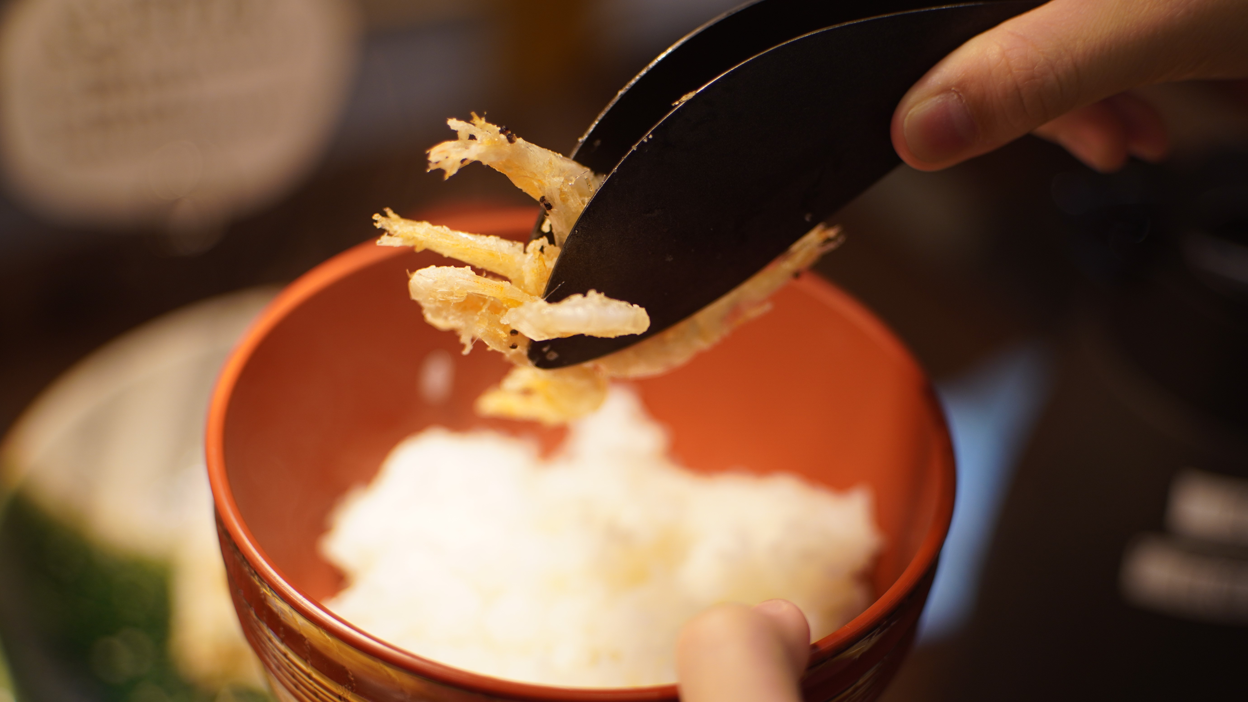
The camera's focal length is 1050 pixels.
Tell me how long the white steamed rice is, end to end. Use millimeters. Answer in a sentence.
I'd put the white steamed rice at 86 mm.

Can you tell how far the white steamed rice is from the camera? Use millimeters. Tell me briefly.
Maybe 165 mm.

